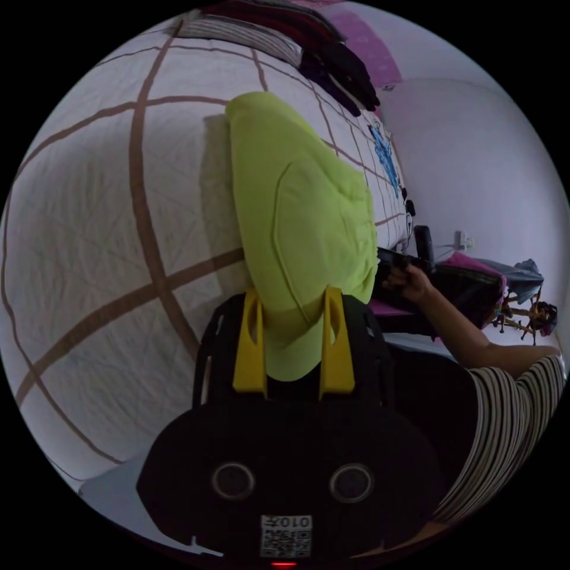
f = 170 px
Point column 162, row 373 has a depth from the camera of 11.5 cm.
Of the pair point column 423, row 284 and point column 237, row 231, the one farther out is point column 423, row 284.
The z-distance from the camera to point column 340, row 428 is 4.3 cm.
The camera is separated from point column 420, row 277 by 36.6 cm.
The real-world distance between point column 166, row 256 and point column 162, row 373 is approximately 10.5 cm.
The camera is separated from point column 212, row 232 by 14.4 cm.
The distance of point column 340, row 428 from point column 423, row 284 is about 48.8 cm.
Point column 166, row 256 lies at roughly 11.6 cm from the camera.
